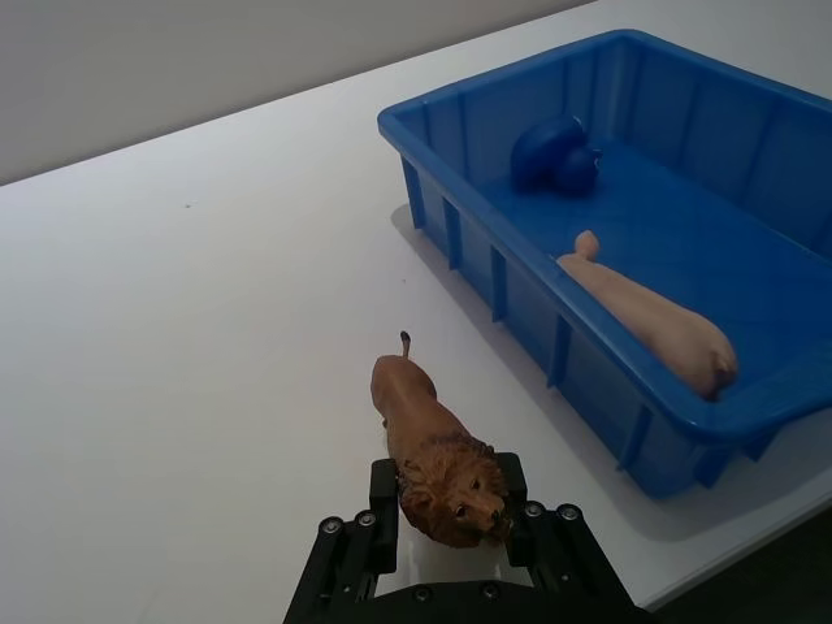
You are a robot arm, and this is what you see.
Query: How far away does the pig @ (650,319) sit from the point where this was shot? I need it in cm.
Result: 17.8 centimeters
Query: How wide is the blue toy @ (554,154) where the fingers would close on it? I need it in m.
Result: 0.051 meters
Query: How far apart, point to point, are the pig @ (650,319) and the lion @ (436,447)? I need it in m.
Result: 0.087 meters
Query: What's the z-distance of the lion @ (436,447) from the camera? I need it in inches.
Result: 6.3 inches
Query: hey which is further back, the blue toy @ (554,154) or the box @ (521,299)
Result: the blue toy
